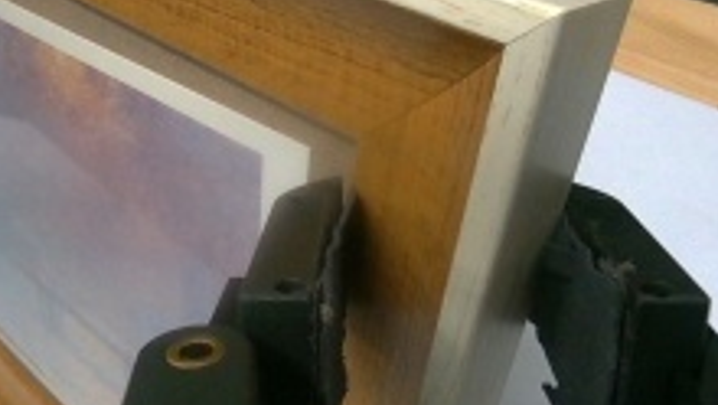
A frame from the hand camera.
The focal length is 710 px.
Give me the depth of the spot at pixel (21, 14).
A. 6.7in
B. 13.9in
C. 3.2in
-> A. 6.7in
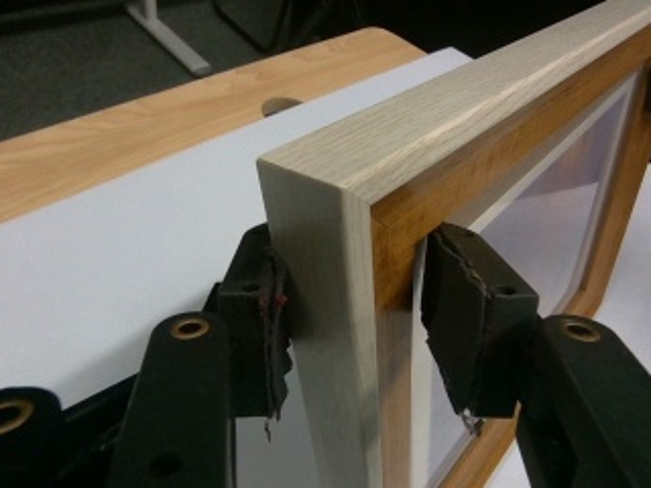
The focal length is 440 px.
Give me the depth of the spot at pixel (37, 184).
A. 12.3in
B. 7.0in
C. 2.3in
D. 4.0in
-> A. 12.3in
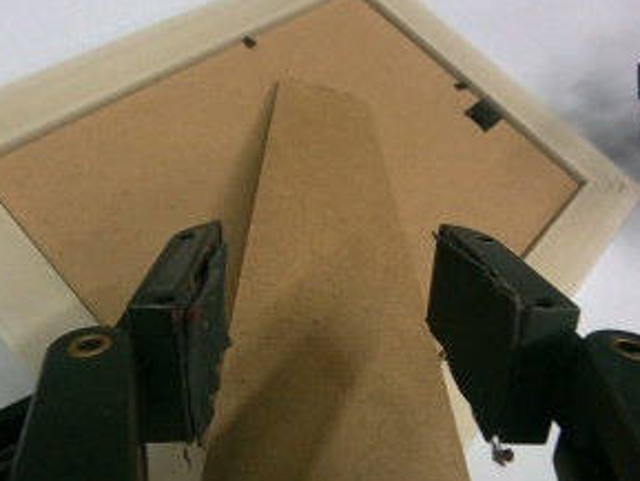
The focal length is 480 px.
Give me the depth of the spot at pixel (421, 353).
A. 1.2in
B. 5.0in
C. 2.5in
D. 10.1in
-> B. 5.0in
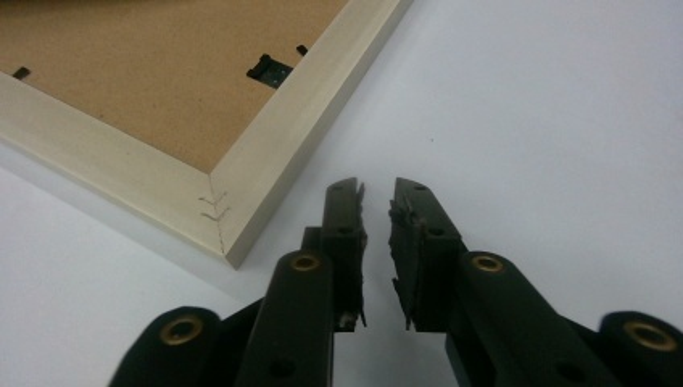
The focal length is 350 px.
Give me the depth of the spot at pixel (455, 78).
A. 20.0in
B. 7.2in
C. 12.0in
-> B. 7.2in
